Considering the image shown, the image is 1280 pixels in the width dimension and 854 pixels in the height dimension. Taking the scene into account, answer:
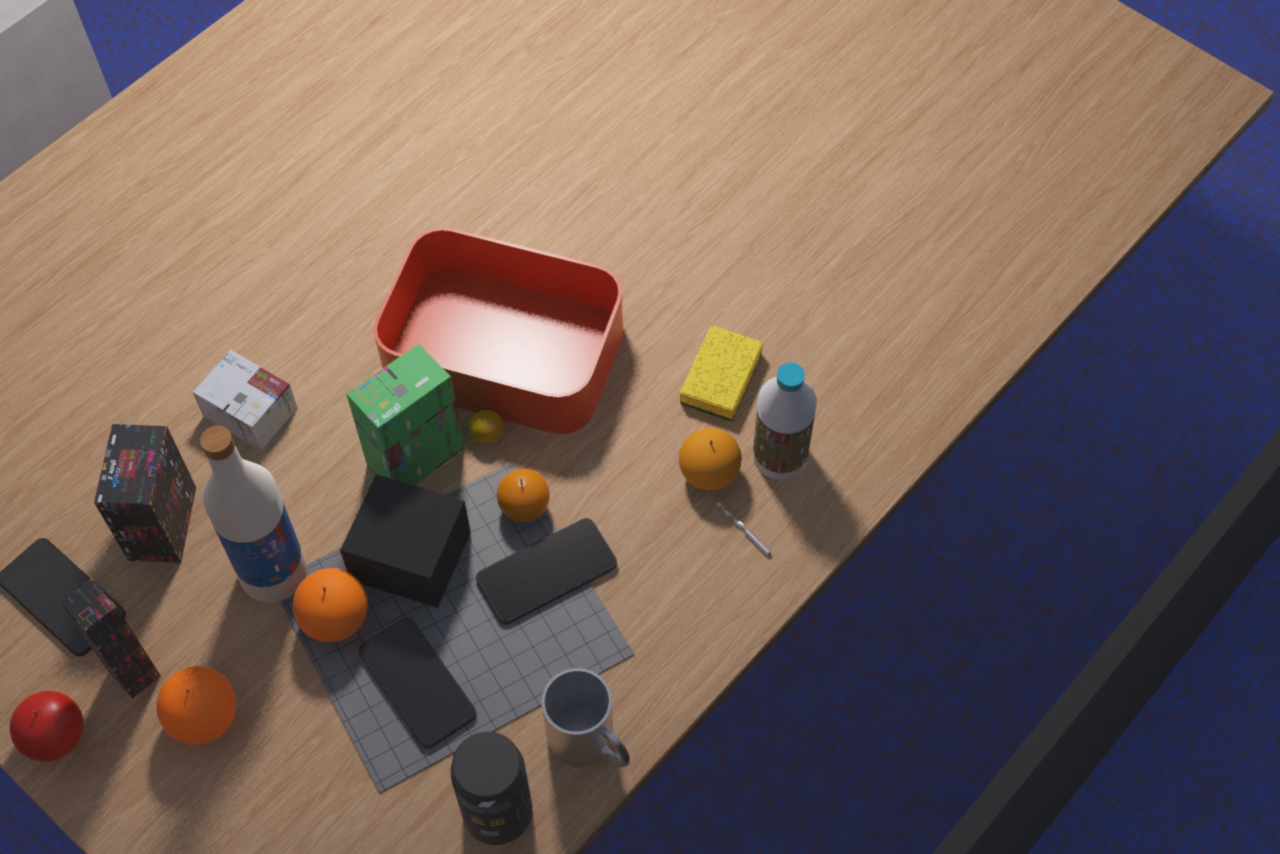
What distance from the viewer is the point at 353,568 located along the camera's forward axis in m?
1.92

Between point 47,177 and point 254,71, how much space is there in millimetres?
304

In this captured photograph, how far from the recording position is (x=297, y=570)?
192.2cm

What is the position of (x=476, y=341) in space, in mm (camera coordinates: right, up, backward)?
(-198, 104, -2113)

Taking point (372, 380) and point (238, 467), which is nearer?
point (238, 467)

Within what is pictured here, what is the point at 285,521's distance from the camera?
1.84 metres

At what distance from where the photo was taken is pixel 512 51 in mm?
2349

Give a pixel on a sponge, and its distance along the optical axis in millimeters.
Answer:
(721, 373), 2060 millimeters

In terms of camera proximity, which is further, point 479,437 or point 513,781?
point 479,437

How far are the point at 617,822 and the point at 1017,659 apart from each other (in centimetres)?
67.0

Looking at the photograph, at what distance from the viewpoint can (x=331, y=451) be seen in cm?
204.0

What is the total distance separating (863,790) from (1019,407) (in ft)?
2.40

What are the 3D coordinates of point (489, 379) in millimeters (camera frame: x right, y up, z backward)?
(-172, 54, -1989)

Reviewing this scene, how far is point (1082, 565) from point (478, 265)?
1187 mm

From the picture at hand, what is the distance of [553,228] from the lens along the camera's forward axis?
7.221 ft

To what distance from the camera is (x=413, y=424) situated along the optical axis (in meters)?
1.92

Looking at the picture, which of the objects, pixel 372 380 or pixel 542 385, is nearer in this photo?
pixel 372 380

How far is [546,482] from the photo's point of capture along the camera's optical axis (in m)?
1.98
